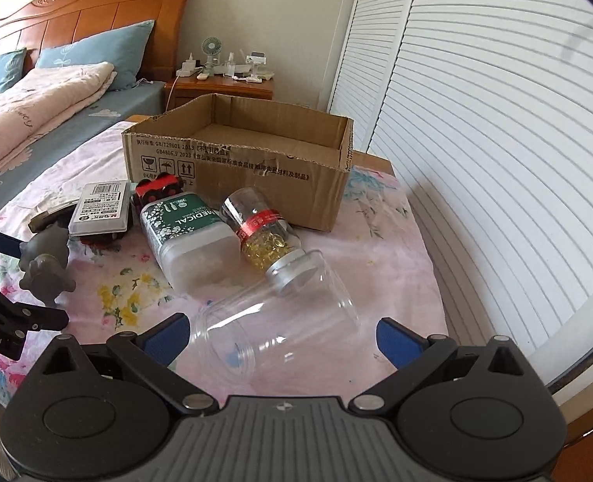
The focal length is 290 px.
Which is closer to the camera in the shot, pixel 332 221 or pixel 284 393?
pixel 284 393

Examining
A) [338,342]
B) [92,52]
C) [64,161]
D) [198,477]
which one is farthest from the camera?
[92,52]

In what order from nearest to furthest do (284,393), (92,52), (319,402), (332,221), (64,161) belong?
(319,402) < (284,393) < (332,221) < (64,161) < (92,52)

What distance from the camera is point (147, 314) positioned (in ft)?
0.65

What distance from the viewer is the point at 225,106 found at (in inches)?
18.39

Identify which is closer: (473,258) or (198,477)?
(198,477)

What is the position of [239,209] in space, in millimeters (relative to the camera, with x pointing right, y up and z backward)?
(-47, 26, -236)

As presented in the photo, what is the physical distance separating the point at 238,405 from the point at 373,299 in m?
0.22

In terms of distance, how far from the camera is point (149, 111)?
0.97m

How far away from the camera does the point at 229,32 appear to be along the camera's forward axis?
47.01 inches

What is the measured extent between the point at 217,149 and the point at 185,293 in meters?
0.14

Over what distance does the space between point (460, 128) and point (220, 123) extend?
0.44 metres

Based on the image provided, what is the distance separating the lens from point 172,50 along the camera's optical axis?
107.4 cm

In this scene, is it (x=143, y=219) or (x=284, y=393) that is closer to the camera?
(x=284, y=393)

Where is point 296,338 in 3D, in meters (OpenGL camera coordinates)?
(0.001, -0.073, -0.210)

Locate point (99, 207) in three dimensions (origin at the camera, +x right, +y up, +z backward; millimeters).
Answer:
(-178, 32, -219)

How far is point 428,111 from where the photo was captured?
541 millimetres

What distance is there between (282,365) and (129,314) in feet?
0.40

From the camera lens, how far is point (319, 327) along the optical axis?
0.22 metres

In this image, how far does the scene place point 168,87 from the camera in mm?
1019

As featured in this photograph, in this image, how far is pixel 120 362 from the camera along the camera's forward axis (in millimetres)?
67

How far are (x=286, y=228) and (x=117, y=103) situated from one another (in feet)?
3.37

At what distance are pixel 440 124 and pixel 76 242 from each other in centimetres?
62.5
